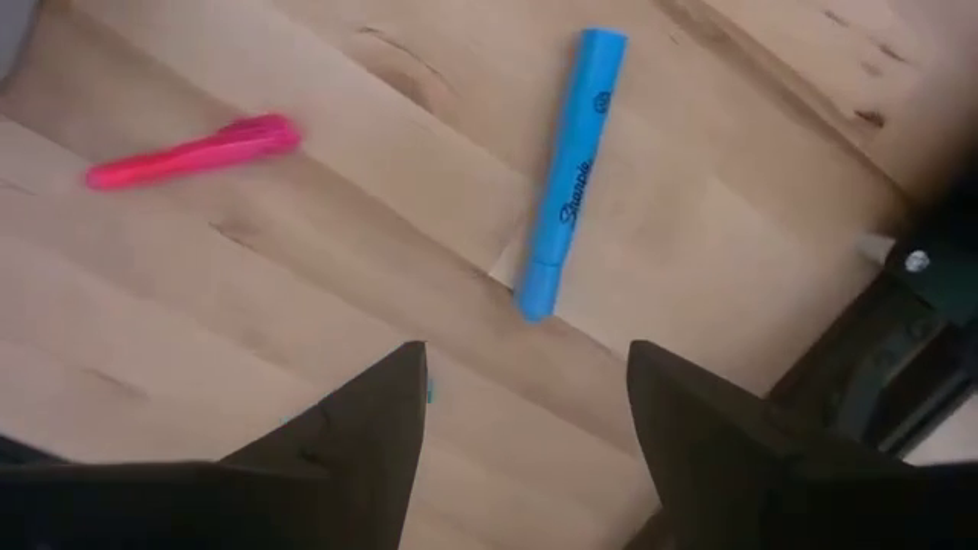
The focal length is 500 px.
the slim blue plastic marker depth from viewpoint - 200 mm
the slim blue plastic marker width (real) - 16 mm
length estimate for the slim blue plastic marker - 121 mm
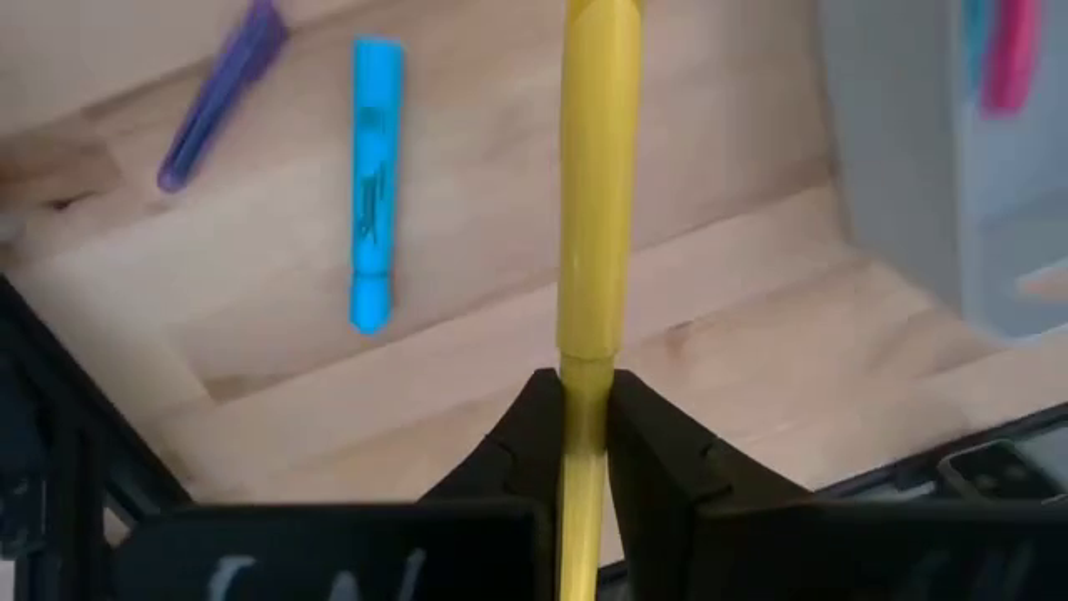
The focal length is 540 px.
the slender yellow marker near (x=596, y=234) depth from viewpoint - 80 mm
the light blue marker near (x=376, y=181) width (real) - 17 mm
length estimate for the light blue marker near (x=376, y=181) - 120 mm
